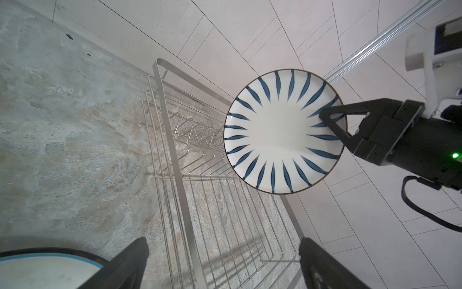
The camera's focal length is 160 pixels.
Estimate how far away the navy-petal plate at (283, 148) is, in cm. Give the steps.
True size: about 19.8 cm
Edge pixels: (282, 69), (284, 193)
Size in the image = sqrt((284 - 282)^2 + (193 - 69)^2) = 124 px
Distance from the camera = focal length * true size / size in the image = 160 * 19.8 / 124 = 25.5 cm
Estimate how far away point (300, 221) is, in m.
0.72
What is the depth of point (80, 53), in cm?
31.4
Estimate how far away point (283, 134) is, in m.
0.28
